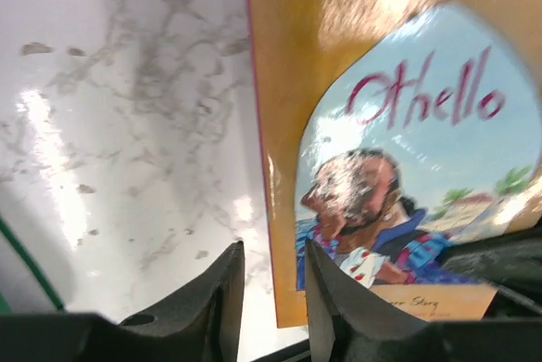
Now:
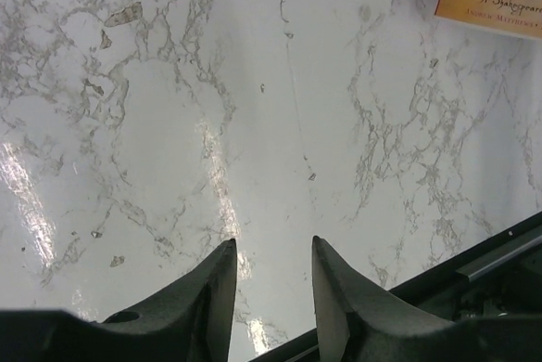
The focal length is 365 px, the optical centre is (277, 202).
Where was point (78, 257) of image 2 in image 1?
[172, 249]
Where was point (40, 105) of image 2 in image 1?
[160, 121]
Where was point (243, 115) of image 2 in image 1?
hidden
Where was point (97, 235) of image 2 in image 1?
[190, 232]
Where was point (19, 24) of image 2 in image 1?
[154, 53]
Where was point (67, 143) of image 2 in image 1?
[176, 154]
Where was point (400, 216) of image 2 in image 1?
hidden
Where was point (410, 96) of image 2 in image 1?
hidden
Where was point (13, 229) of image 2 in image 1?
[126, 224]
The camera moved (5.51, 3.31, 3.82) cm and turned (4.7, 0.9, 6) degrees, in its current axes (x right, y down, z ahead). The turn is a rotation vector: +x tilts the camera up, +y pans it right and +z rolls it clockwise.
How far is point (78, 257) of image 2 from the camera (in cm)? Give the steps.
Same point in image 1: (172, 249)
Lens distortion: small
Corrected for the turn = (172, 249) rotated by (-4.7, -0.9, -6) degrees = (171, 291)
Disparity in x = 171 - 78 = 93 px
Pixels from centre = 171 - 277 = -106 px
Depth = (focal length * move right - pixels from centre * move ahead) / disparity = (365 * 5.51 - (-106) * 3.82) / 93 = (2011.15 - (-404.92)) / 93 = 2416.07 / 93 = 26.0 cm
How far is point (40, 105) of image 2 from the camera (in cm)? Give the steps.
Same point in image 1: (160, 121)
Lens distortion: small
Corrected for the turn = (160, 121) rotated by (-4.7, -0.9, -6) degrees = (149, 164)
Disparity in x = 149 - 40 = 109 px
Pixels from centre = 149 - 277 = -128 px
Depth = (focal length * move right - pixels from centre * move ahead) / disparity = (365 * 5.51 - (-128) * 3.82) / 109 = (2011.15 - (-488.96)) / 109 = 2500.11 / 109 = 22.9 cm
